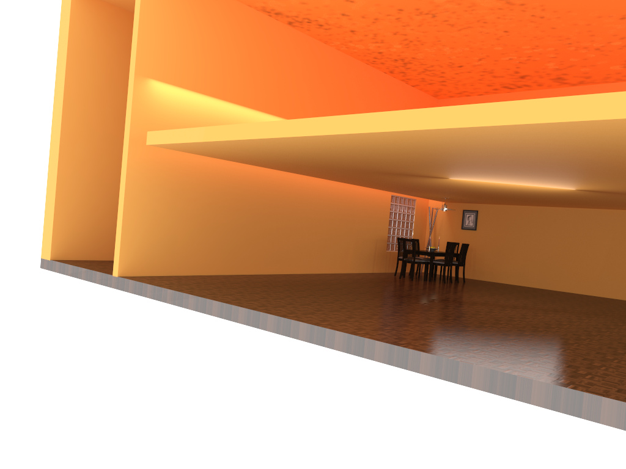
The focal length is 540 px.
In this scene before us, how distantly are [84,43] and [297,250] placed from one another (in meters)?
4.83

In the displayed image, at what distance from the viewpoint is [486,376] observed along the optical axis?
12.5 ft

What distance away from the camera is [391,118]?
14.5 feet

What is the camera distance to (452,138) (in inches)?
178

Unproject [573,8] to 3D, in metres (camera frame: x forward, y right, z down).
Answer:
(7.47, 3.59, -3.12)

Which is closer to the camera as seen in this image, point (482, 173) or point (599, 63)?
point (482, 173)

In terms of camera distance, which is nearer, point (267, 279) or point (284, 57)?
point (267, 279)

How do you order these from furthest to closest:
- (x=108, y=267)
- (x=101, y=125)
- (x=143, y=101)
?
1. (x=101, y=125)
2. (x=108, y=267)
3. (x=143, y=101)

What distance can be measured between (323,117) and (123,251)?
3.65 m

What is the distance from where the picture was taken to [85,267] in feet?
25.7

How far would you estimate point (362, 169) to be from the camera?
739cm

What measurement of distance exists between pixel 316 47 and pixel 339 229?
339 cm

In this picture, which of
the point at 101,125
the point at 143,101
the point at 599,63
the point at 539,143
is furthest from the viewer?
the point at 599,63

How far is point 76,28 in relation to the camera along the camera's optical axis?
843 cm

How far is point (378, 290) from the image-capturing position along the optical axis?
8132mm

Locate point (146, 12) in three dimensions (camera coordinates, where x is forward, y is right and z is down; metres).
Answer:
(7.11, -2.18, -2.91)

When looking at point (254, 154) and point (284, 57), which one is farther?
point (284, 57)

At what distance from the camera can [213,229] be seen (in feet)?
27.0

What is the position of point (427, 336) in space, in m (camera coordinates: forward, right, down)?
(4.83, 1.02, 0.91)

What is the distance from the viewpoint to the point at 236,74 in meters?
8.33

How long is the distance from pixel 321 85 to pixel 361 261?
364 centimetres

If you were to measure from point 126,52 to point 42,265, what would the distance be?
3764 millimetres

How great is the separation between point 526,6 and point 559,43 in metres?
1.61
